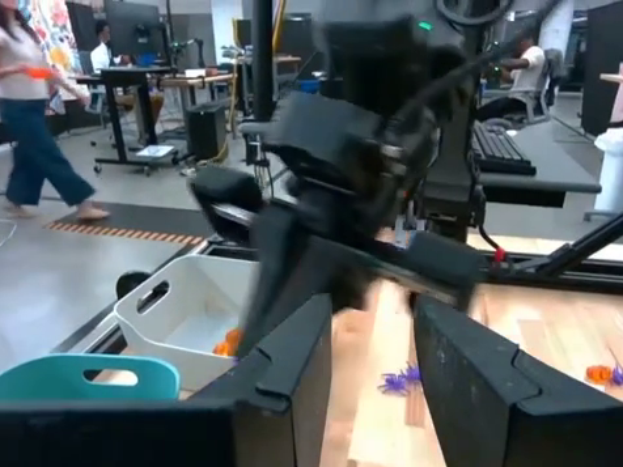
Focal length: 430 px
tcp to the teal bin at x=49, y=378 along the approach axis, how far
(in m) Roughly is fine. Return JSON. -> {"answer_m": 0.19}
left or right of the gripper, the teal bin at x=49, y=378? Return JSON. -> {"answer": "left"}
